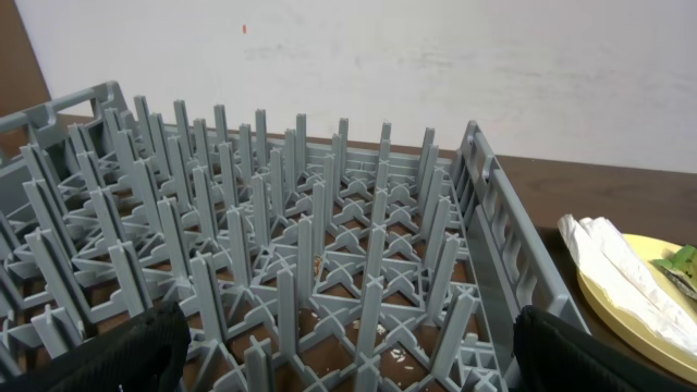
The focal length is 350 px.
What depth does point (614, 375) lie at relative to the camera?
0.06 m

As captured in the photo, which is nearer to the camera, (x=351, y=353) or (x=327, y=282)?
(x=351, y=353)

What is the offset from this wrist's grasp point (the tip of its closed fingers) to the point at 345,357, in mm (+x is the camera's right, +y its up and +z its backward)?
(-3, -85, -165)

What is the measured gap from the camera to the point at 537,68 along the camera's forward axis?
21.18 inches

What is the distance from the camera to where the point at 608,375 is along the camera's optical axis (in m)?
0.06

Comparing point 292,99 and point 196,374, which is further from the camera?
point 292,99

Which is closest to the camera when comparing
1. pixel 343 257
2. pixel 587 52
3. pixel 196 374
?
pixel 196 374

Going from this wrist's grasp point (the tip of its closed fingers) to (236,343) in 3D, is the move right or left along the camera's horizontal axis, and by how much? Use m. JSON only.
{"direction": "left", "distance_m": 0.085}

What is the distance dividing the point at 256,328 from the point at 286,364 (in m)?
0.04

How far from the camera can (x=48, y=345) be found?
0.18 metres

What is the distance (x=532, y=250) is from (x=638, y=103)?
503 millimetres

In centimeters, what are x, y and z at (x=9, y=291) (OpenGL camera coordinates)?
(-25.0, -6.9, -25.7)

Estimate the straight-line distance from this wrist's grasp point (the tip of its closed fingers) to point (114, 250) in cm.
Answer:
18.8

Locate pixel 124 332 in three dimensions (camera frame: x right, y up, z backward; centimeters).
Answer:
(-4.8, -2.9, -7.3)

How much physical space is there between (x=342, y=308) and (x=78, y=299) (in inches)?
7.70

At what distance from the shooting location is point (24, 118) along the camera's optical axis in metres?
0.35

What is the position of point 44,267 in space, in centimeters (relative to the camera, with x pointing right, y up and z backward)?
(-20.2, -4.7, -23.0)

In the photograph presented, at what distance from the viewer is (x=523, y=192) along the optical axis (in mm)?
506

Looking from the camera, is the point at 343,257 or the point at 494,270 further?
the point at 343,257

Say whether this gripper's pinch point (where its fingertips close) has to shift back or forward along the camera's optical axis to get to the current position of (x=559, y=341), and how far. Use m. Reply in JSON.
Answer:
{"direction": "back", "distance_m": 0.019}

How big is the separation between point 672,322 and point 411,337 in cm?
21.8

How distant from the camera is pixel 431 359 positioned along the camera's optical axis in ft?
0.79

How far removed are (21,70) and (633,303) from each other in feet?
2.80

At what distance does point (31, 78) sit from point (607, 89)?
0.92 m

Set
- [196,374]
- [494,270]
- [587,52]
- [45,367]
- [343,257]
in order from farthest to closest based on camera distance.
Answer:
[587,52], [343,257], [494,270], [196,374], [45,367]

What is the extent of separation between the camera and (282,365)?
0.821ft

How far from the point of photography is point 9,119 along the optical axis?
0.34 metres
